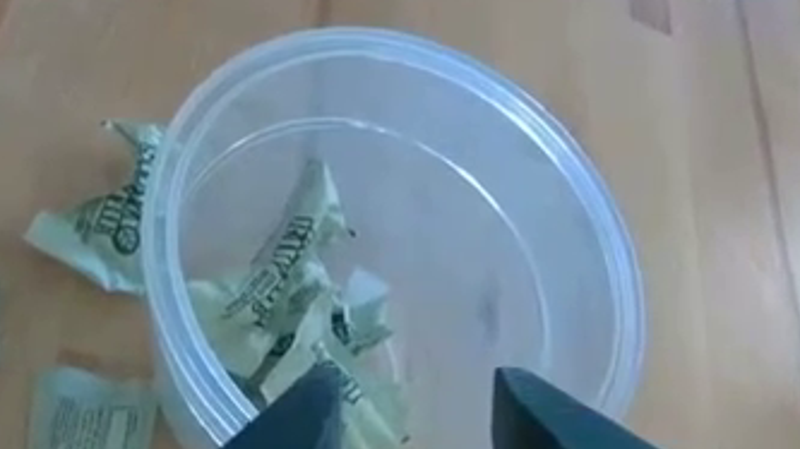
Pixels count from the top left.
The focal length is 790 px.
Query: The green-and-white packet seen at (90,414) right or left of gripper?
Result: left
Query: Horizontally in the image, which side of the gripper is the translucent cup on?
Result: right
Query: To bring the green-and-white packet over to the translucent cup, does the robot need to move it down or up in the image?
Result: up
